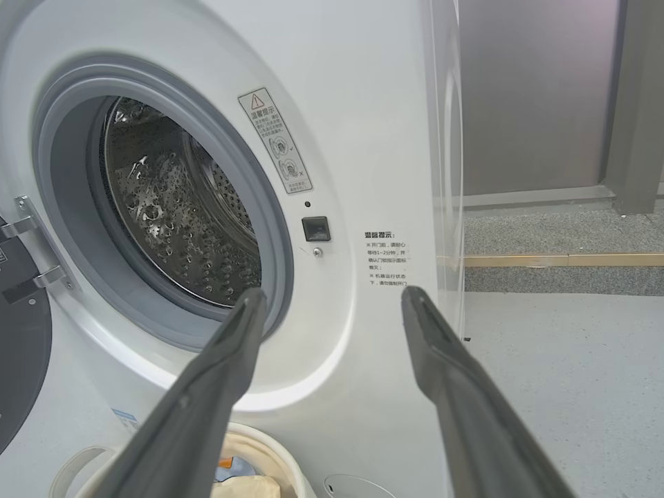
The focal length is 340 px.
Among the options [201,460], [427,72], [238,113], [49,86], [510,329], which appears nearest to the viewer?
[201,460]

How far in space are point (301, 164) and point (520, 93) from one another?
1.011m

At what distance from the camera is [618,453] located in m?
0.520

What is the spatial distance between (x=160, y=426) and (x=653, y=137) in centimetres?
123.9

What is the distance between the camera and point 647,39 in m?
0.783

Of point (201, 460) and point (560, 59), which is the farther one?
point (560, 59)

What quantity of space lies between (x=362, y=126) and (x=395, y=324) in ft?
0.533

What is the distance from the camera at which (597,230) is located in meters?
0.908

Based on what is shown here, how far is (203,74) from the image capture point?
0.859 ft

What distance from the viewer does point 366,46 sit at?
201 millimetres

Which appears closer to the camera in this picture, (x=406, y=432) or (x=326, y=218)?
(x=326, y=218)

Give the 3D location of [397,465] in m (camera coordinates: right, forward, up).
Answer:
(0.074, 0.384, -0.246)

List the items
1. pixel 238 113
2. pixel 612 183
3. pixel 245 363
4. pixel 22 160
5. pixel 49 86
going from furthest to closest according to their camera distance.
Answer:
pixel 612 183 → pixel 22 160 → pixel 49 86 → pixel 238 113 → pixel 245 363

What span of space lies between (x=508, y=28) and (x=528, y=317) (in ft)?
2.599

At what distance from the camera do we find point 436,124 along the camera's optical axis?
229mm

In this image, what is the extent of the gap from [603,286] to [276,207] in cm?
93.5

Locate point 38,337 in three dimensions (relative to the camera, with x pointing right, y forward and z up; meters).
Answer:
(-0.394, 0.448, -0.118)

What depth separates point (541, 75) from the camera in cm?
95.6

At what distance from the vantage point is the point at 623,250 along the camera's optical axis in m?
0.812

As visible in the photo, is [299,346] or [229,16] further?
[299,346]

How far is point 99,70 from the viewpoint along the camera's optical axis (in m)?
0.294

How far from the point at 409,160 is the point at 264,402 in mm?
352

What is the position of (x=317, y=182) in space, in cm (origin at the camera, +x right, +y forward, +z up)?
(-1.2, 27.2, 5.2)
